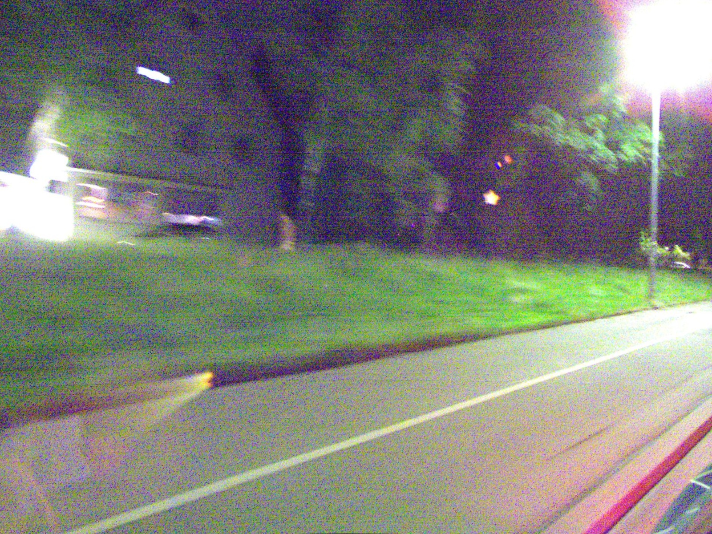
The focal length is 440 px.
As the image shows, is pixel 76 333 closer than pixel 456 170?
Yes

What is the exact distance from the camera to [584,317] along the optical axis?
34.3ft

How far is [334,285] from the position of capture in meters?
8.17

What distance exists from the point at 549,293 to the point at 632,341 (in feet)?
11.6

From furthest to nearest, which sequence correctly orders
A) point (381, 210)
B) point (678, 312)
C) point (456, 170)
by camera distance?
point (456, 170) > point (381, 210) > point (678, 312)

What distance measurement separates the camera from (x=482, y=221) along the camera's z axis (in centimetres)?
1820

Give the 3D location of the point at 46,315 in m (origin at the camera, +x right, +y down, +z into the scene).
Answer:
(-3.43, 0.52, 4.85)

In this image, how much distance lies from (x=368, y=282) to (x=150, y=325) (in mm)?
4689

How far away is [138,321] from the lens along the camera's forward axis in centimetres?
558

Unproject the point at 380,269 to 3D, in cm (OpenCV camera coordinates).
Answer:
(49, 4, 887)

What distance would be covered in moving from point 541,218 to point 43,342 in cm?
2091

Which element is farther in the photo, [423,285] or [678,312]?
[678,312]

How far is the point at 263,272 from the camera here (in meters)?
8.19

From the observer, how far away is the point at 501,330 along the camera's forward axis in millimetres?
8127

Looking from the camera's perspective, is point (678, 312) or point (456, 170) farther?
point (456, 170)

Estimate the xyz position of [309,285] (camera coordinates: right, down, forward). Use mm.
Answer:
(-855, 327, 8075)

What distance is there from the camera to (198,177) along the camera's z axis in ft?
66.4

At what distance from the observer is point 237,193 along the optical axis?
21570 mm

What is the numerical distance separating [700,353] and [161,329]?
8026 millimetres

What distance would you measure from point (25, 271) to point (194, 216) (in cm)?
1426

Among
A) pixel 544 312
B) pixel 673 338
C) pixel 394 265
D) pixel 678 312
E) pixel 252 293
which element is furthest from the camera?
pixel 678 312

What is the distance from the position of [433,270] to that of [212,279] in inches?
261

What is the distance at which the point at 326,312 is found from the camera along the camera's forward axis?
7144 millimetres
